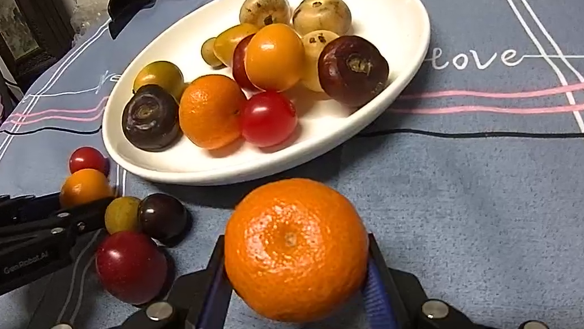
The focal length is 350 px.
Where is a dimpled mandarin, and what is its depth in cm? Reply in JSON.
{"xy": [296, 238], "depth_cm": 9.6}
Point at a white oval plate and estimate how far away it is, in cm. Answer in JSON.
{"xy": [387, 13], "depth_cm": 24.7}
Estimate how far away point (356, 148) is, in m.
0.19
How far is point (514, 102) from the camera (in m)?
0.17
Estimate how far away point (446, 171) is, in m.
0.16
